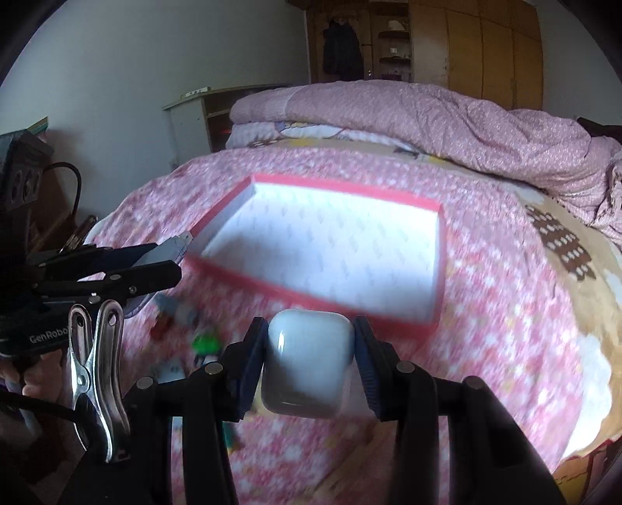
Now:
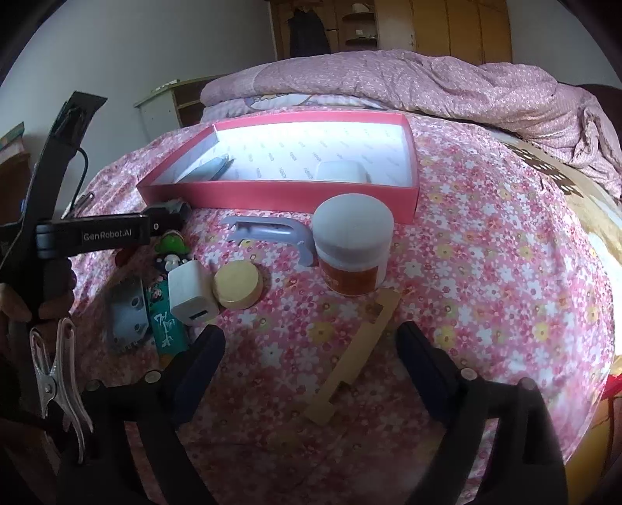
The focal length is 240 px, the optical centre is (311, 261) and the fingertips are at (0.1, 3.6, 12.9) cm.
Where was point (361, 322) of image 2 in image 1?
[359, 441]
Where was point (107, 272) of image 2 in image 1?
[141, 340]
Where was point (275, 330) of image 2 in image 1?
[297, 436]
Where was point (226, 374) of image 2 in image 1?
[260, 461]
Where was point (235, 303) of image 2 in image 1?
[267, 413]
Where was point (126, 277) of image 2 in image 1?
[164, 359]
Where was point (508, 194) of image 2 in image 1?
[514, 321]
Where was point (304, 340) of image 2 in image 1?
[318, 445]
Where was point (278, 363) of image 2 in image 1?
[299, 457]
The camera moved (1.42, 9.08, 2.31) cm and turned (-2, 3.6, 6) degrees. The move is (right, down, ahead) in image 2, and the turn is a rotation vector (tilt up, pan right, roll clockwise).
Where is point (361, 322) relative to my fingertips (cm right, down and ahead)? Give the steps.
Same point in image 1: (359, 441)
Lens distortion: too large to triangulate
Depth by eye ≈ 12.4 cm
Right of the camera ≈ 2.7 cm
Down from the camera ≈ 3.3 cm
Offset = (right, down, depth) - fingertips = (2.7, 3.3, 12.4) - (0.1, 3.6, 12.9) = (2.6, -0.3, -0.5) cm
Between the fingers? maybe
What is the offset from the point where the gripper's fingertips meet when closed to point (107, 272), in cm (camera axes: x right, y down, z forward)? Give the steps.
Same point in image 1: (141, 340)
Lens distortion: too large to triangulate
Depth by eye ≈ 17.6 cm
Right of the camera ≈ -20.6 cm
Down from the camera ≈ 1.1 cm
Offset = (right, down, depth) - fingertips = (-20.6, 1.1, 17.6) - (0.1, 3.6, 12.9) = (-20.7, -2.5, 4.7) cm
Between the fingers? no
